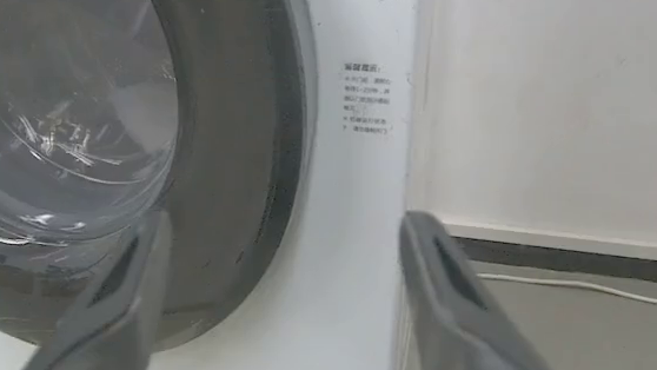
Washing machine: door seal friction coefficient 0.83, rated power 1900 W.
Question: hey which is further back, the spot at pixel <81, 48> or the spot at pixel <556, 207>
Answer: spot at pixel <556, 207>

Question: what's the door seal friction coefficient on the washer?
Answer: 0.83

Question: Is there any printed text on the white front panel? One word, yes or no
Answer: Yes

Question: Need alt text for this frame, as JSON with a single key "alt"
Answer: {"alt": "Wrist camera view of a white front-loading washing machine with a dark round door, beside a pale wall and a white cable"}

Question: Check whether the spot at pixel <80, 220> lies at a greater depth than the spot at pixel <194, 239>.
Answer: yes

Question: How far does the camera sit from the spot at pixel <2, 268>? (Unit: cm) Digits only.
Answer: 48.4

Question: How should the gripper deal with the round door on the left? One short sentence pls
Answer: Pull it open gently by its rim and don't force it if it's locked.

